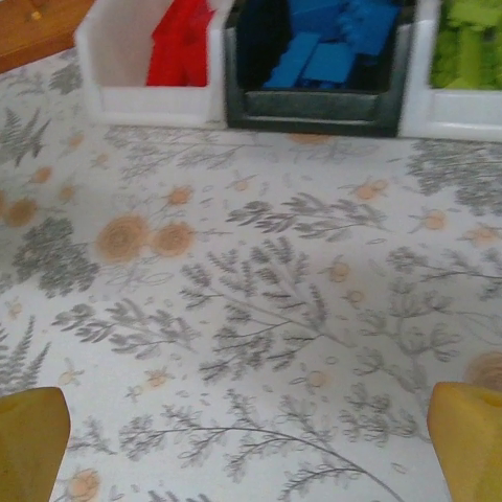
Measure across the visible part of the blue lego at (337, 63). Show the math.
Actual size ≈ 3.1 cm
Edge pixels: (311, 59), (352, 66)
Size in pixels = √((352 − 311)² + (66 − 59)²) = 42 px
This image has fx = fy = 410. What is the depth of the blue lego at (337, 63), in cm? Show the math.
Depth = focal length × actual size ÷ size in pixels = 410 × 3.1 ÷ 42 = 30.3 cm
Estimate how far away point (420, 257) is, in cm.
25.0
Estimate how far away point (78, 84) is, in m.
0.411
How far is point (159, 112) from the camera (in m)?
0.313
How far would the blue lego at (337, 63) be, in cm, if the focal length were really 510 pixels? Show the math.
Depth = focal length × actual size ÷ size in pixels = 510 × 3.1 ÷ 42 = 37.6 cm
